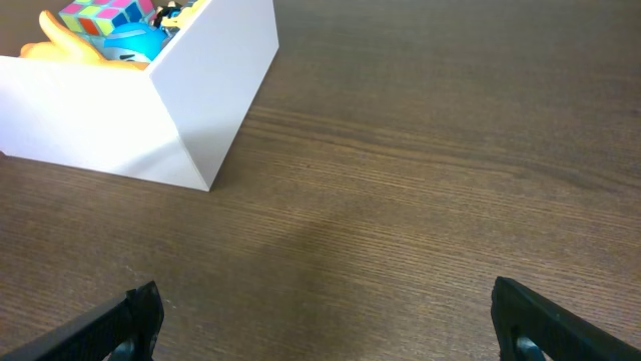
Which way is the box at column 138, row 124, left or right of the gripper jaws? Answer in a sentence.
It's left for the box at column 138, row 124.
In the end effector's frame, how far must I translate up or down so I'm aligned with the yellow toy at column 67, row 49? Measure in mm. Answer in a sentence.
It's 60 millimetres up.
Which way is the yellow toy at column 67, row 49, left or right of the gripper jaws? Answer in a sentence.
It's left for the yellow toy at column 67, row 49.
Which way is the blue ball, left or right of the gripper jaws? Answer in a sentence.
It's left for the blue ball.
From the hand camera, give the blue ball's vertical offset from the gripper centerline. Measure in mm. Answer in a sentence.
Jog 65 millimetres up.
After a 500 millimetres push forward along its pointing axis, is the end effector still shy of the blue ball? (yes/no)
No
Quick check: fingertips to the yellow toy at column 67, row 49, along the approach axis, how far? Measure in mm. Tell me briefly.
Approx. 179 millimetres.
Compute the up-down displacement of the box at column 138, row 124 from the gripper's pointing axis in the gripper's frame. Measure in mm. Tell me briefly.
Just 20 millimetres up.
